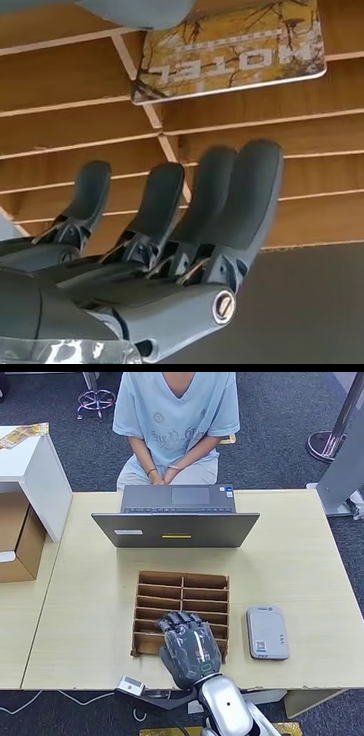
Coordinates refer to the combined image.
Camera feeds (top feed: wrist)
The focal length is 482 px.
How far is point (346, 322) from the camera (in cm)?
29.8
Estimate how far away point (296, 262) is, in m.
0.33
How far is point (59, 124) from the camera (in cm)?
20.2
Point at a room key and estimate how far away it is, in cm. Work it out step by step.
Location: (232, 51)
Endpoints: (139, 64), (322, 35)
Apparent size = √((322 - 139)² + (64 - 35)²) = 185 px
Physical size ≈ 5.1 cm
Depth = focal length × physical size / apparent size = 482 × 5.1 / 185 = 13.3 cm
